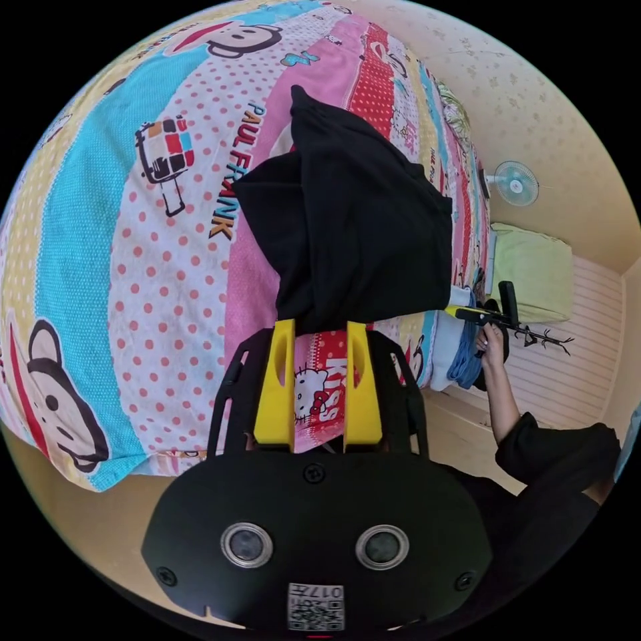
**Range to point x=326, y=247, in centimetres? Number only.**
16

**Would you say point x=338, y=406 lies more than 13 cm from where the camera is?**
Yes

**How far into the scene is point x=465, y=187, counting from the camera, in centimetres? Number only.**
47

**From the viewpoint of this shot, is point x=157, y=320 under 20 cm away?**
Yes

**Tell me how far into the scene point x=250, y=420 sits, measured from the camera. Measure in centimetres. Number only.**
7

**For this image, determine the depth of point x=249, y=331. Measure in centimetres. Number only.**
15

